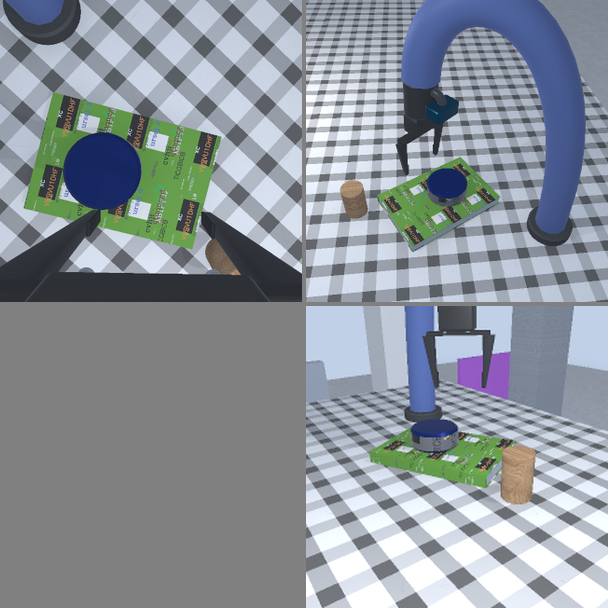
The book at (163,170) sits 24.6 centimetres from the camera.
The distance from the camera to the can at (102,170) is 21.0 centimetres.
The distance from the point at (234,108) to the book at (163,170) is 13.2 centimetres.
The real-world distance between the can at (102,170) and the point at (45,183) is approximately 8.8 centimetres.
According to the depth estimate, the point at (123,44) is 26.3 centimetres from the camera.
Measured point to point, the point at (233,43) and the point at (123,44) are 15.0 centimetres apart.
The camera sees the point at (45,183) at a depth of 24.4 centimetres.
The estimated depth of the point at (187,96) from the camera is 26.6 centimetres.
